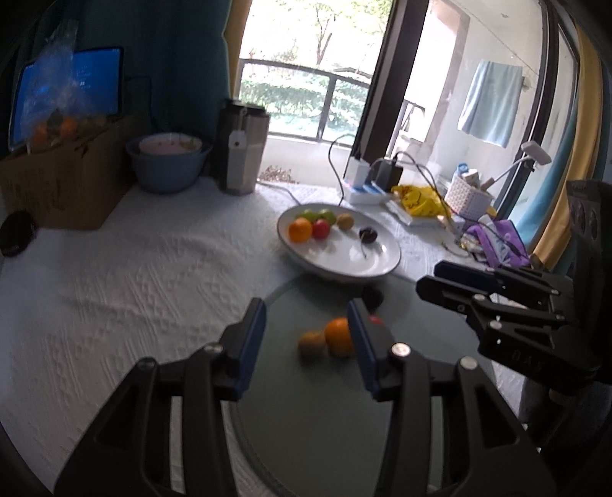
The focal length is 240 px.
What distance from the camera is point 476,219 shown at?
482 millimetres

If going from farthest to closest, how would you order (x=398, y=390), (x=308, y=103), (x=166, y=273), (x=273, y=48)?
1. (x=308, y=103)
2. (x=273, y=48)
3. (x=166, y=273)
4. (x=398, y=390)

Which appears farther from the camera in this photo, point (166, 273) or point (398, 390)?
point (166, 273)

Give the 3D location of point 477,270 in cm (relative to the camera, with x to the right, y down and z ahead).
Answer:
(13.3, 1.8, 14.3)

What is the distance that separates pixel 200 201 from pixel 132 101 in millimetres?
294

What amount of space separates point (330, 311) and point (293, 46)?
1.931 meters

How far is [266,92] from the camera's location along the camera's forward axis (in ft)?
5.047

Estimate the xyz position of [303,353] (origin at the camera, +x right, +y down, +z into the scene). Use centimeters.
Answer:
(-0.1, 9.6, 19.6)

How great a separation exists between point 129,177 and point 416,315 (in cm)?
51.8

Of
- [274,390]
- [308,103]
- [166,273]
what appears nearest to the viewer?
[274,390]

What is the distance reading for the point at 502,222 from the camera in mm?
475

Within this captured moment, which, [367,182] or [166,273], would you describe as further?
[367,182]

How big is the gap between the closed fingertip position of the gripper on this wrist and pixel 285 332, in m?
0.099

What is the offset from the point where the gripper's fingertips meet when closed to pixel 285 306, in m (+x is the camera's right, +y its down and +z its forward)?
(-0.019, 0.028, 0.111)

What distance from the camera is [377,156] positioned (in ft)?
1.794

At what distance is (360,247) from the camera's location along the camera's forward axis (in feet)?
1.131

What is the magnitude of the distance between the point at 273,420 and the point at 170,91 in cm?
54.0

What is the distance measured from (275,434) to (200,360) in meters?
0.123

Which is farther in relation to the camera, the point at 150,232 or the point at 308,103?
the point at 308,103

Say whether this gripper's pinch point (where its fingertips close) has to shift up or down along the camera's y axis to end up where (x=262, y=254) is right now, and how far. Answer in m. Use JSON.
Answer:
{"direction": "up", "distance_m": 0.025}

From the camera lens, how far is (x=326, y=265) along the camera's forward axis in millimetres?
297

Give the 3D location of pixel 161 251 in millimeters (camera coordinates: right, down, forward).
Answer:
(-179, 6, 255)

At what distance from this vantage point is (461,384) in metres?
0.054

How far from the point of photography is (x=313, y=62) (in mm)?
1422

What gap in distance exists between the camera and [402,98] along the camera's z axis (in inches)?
18.16

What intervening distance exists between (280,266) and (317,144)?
5.628ft

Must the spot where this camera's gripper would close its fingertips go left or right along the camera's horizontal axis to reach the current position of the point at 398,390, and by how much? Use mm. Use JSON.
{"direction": "right", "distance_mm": 31}
